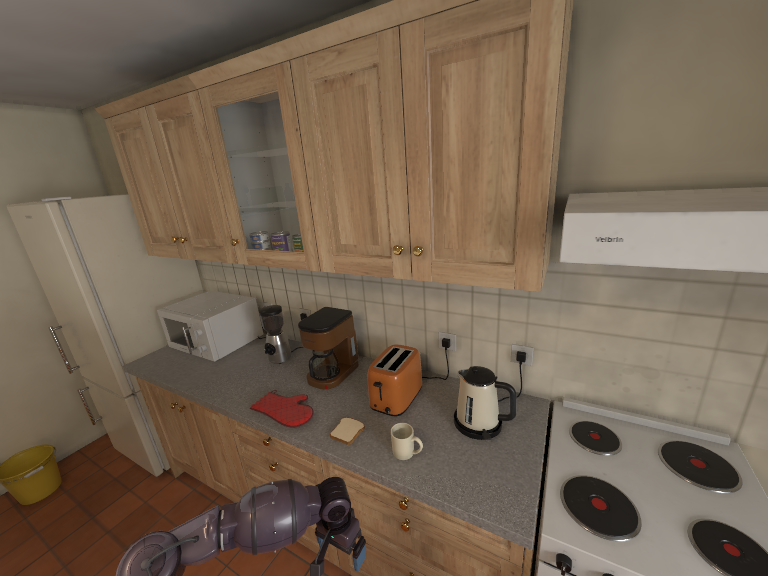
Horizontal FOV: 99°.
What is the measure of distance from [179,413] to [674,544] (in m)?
2.13

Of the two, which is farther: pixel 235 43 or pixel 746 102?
pixel 235 43

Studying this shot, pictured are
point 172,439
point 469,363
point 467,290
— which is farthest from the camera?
point 172,439

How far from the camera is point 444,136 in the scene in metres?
0.92

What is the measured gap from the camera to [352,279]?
167.4cm

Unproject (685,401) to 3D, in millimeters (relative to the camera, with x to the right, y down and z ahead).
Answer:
(1042, 392, 1137)

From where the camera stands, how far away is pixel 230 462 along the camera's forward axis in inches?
68.26

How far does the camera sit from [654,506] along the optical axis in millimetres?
926

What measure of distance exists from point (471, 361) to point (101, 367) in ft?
7.21

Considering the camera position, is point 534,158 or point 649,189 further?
point 649,189

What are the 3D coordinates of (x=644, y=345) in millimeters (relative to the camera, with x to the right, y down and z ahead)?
(904, 200, 1142)

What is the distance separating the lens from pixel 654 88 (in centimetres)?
92.4

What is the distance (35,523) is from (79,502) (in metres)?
0.21

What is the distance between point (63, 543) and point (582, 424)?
281.7 centimetres

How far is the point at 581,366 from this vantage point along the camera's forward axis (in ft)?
4.16

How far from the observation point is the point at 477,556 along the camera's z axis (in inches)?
41.29

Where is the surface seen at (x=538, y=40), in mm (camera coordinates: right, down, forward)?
(354, -567, 754)

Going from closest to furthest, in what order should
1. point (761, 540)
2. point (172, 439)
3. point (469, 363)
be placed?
point (761, 540), point (469, 363), point (172, 439)

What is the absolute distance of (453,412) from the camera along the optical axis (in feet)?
4.41

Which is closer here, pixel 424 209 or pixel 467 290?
pixel 424 209

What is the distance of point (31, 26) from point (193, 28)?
0.54 metres

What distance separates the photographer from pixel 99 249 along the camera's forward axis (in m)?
1.82

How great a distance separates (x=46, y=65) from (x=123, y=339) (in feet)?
4.65
